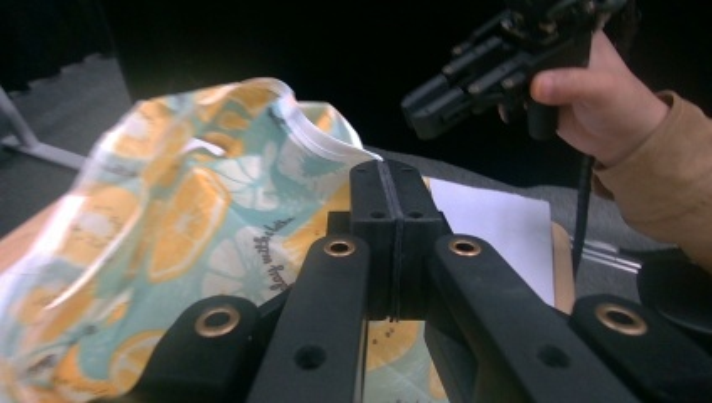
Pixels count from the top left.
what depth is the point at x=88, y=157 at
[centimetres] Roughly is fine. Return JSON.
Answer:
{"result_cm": 153}
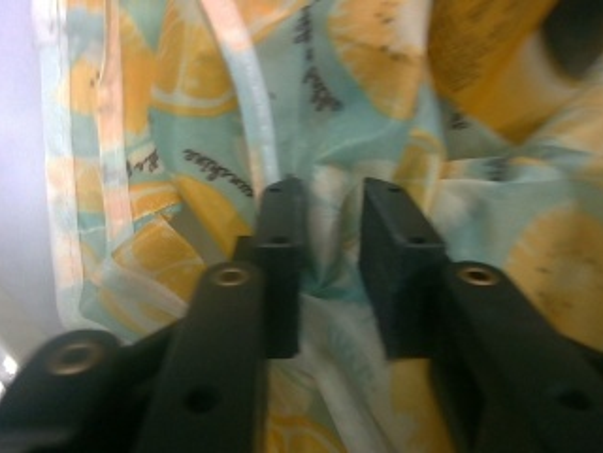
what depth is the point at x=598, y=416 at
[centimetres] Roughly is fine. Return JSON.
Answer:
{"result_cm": 5}
